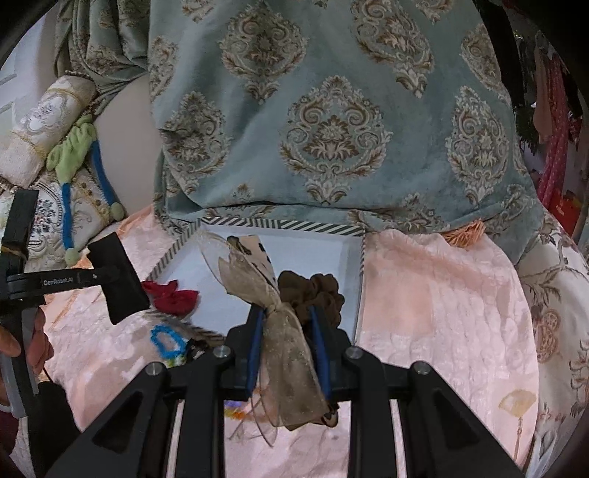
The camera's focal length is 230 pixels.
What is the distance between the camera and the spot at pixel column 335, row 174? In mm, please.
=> about 391 mm
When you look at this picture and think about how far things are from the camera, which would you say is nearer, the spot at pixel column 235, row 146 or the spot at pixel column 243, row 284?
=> the spot at pixel column 243, row 284
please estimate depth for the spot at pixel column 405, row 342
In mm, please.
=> about 226 mm
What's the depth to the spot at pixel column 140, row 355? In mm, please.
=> about 249 mm
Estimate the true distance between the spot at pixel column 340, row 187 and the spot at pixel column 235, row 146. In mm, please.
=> about 242 mm
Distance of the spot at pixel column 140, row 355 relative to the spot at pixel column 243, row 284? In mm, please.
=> about 251 mm
